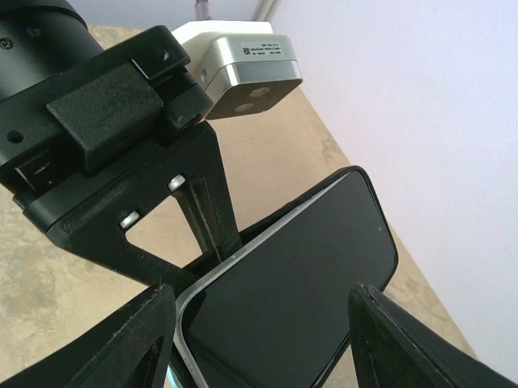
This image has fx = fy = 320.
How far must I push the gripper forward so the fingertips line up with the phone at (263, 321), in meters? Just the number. 0.019
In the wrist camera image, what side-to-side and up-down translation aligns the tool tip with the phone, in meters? 0.001 to the right / 0.029 down
